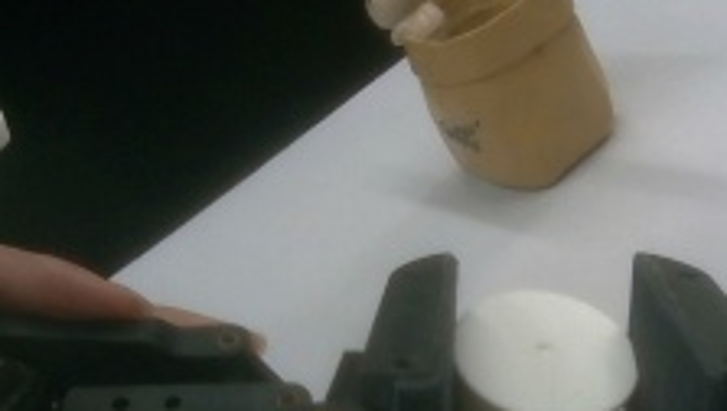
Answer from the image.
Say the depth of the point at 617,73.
About 0.355 meters
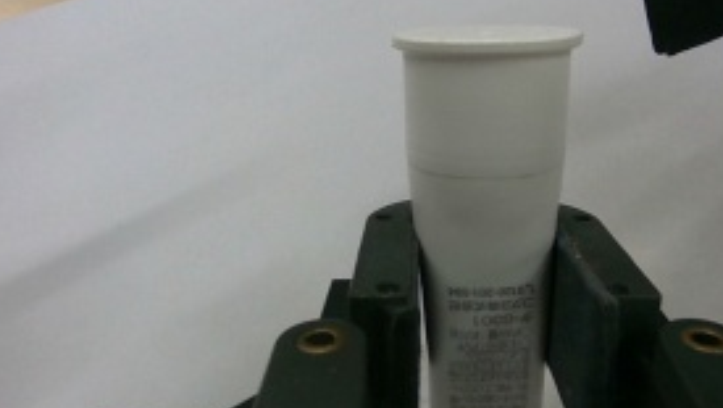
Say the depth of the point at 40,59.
About 0.307 meters
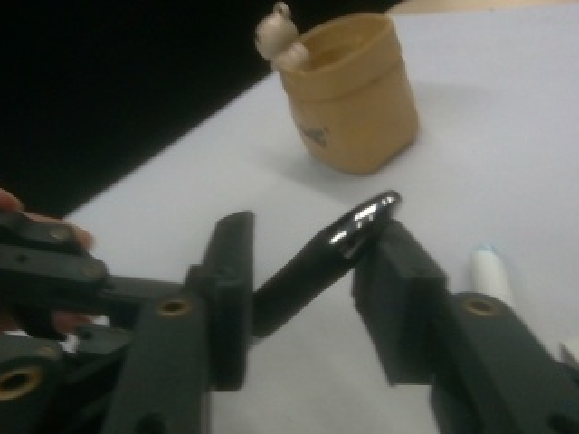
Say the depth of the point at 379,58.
About 0.218 meters
